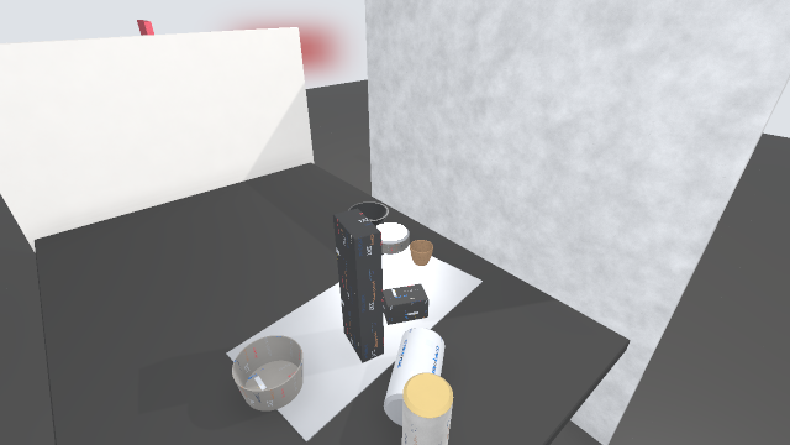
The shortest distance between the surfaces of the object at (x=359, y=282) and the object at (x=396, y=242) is 21 cm.
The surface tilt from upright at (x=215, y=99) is 0 deg.
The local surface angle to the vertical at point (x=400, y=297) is 89 deg.
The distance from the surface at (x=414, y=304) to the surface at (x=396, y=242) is 20 cm.
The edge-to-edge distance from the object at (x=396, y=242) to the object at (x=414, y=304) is 15 cm.
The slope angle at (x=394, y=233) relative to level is 0 deg.
